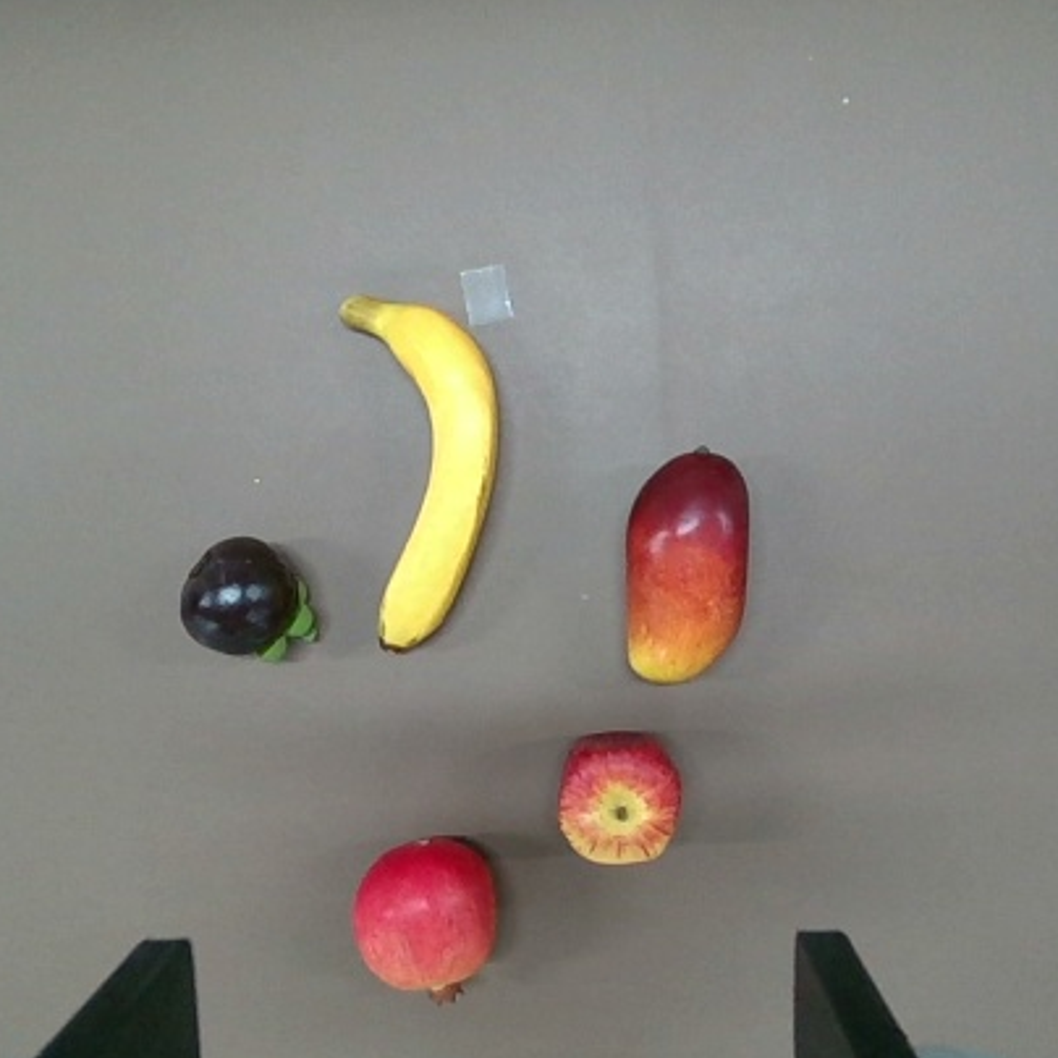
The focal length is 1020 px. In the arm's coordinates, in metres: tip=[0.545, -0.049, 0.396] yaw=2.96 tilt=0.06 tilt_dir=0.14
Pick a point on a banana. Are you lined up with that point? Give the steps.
Banana: pixel (428, 341)
Spot straight below the gripper: (587, 609)
Error right in the image ≈ -0.078 m
Error up in the image ≈ 0.144 m
Image right, in the arm's axes = (cos(yaw), sin(yaw)) = (cos(2.96), sin(2.96)) = (-0.984, 0.181)
Image up, in the arm's axes = (-sin(yaw), cos(yaw)) = (-0.181, -0.984)
Move = error right × image right + error up × image up = -0.078 × (-0.984, 0.181) + 0.144 × (-0.181, -0.984) = (0.051, -0.156) m
New position = tip + move = (0.545, -0.049) + (0.051, -0.156) = (0.596, -0.205) m
Length of the move = √(0.051² + (-0.156)²) = 0.164 m
Lined up (within 0.02 m)? 0.164 ≥ 0.02, so no
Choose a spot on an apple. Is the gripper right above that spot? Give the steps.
Apple: pixel (619, 792)
Spot straight below the gripper: (587, 609)
Error right in the image ≈ 0.017 m
Error up in the image ≈ -0.084 m
Image right, in the arm's axes = (cos(yaw), sin(yaw)) = (cos(2.96), sin(2.96)) = (-0.984, 0.181)
Image up, in the arm's axes = (-sin(yaw), cos(yaw)) = (-0.181, -0.984)
Move = error right × image right + error up × image up = 0.017 × (-0.984, 0.181) + (-0.084) × (-0.181, -0.984) = (-0.002, 0.086) m
New position = tip + move = (0.545, -0.049) + (-0.002, 0.086) = (0.543, 0.037) m
Length of the move = √((-0.002)² + 0.086²) = 0.086 m
Lined up (within 0.02 m)? 0.086 ≥ 0.02, so no
